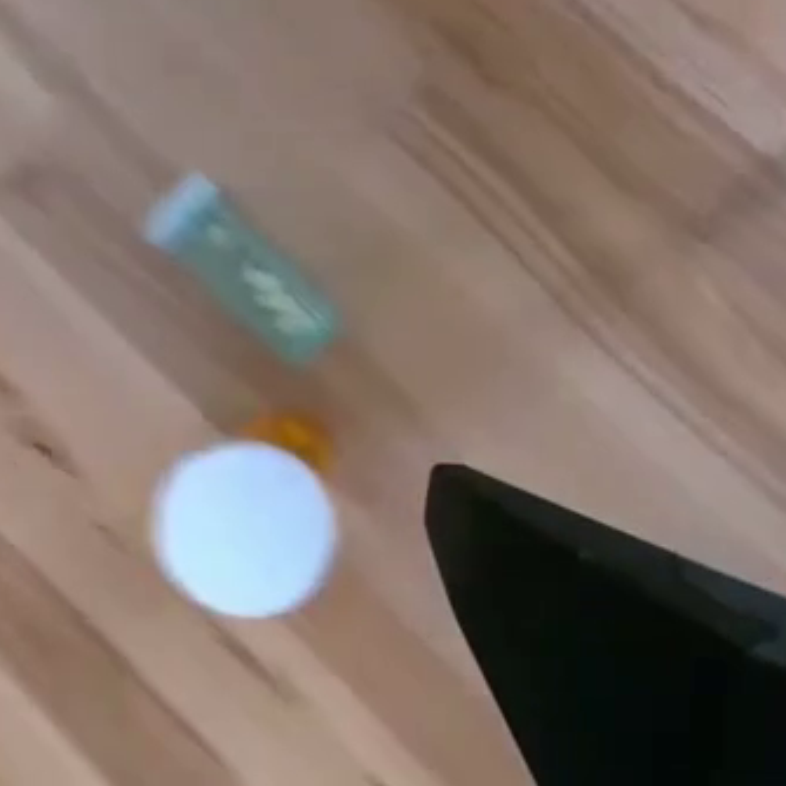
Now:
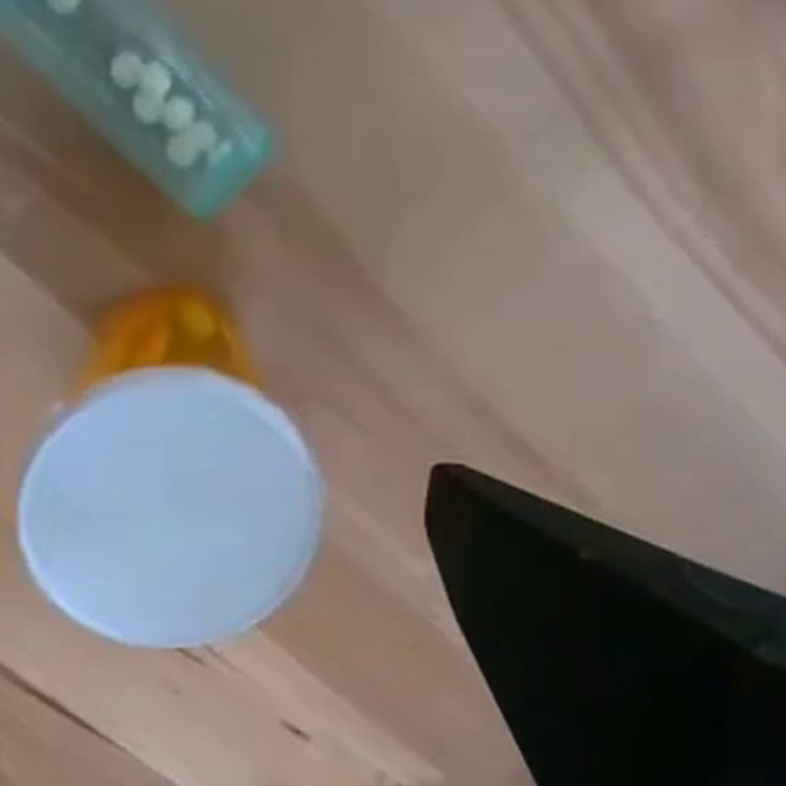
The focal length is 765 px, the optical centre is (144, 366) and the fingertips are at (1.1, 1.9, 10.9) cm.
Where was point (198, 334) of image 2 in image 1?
[296, 442]
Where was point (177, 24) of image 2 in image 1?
[283, 252]
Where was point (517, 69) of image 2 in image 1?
[514, 279]
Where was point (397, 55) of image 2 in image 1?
[428, 270]
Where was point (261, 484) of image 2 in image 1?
[295, 511]
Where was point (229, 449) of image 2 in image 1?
[277, 489]
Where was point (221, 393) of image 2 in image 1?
[274, 454]
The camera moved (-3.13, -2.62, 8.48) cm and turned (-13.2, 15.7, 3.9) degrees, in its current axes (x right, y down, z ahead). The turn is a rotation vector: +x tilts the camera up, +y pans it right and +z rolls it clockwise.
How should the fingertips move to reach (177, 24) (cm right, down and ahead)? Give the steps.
Same point in image 1: (283, 252)
Lens distortion: small
Without the rotation = (283, 252) rotated by (13.2, -15.7, -3.9) degrees = (58, 61)
Disparity in x = 58 − 177 = -119 px
Pixels from centre = 58 − 144 = -86 px
Depth = (focal length × move right − pixels from centre × move ahead) / disparity = (765 × (-3.13) − (-86) × 8.48) / (-119) = (-2394.45 − (-729.28)) / (-119) = -1665.17 / (-119) = 14.0 cm
Right of the camera = (x − centre x) × depth / focal length = (177 − 144) × 14.0 / 765 = 0.6 cm
Down from the camera = (y − centre y) × depth / focal length = (24 − 366) × 14.0 / 765 = -6.3 cm
From the fingertips = (right, down, depth) − fingertips = (0.6, -6.3, 14.0) − (1.1, 1.9, 10.9) = (-0.5, -8.2, 3.1) cm
Is that point where the fingertips would close? no
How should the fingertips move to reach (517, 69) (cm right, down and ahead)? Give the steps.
Same point in image 1: (514, 279)
Lens distortion: small
Without the rotation = (514, 279) rotated by (13.2, -15.7, -3.9) degrees = (281, 90)
Disparity in x = 281 − 517 = -236 px
Pixels from centre = 281 − 144 = 137 px
Depth = (focal length × move right − pixels from centre × move ahead) / disparity = (765 × (-3.13) − 137 × 8.48) / (-236) = (-2394.45 − 1161.76) / (-236) = -3556.21 / (-236) = 15.1 cm
Right of the camera = (x − centre x) × depth / focal length = (517 − 144) × 15.1 / 765 = 7.4 cm
Down from the camera = (y − centre y) × depth / focal length = (69 − 366) × 15.1 / 765 = -5.9 cm
From the fingertips = (right, down, depth) − fingertips = (7.4, -5.9, 15.1) − (1.1, 1.9, 10.9) = (6.3, -7.8, 4.2) cm
Is that point where the fingertips would close? no
